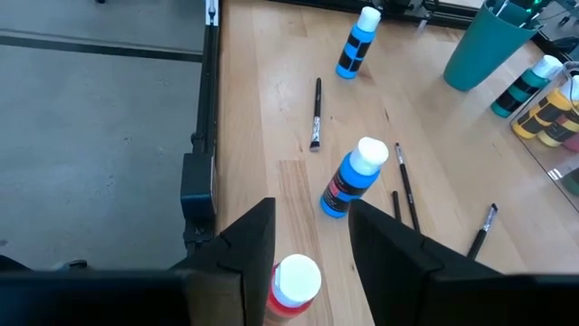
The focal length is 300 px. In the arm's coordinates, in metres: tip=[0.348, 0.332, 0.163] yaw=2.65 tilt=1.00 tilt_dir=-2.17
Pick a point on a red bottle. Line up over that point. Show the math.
Red bottle: at (291, 282)
Spot straight below the gripper: (285, 270)
Gap right in the image: about 0.003 m
Gap up in the image: about -0.006 m
Image right, in the arm's axes = (cos(yaw), sin(yaw)) = (cos(2.65), sin(2.65)) = (-0.882, 0.472)
Image up, in the arm's axes = (-sin(yaw), cos(yaw)) = (-0.472, -0.882)
Move = gap right * image right + gap up * image up = 0.003 * (-0.882, 0.472) + (-0.006) * (-0.472, -0.882) = (0.000, 0.007) m
Goal = tip + move = (0.348, 0.332) + (0.000, 0.007) = (0.348, 0.339) m
Distance to move = sqrt(0.000^2 + 0.007^2) = 0.007 m
Lined up before moving (within 0.02 m)? 0.007 < 0.02, so yes
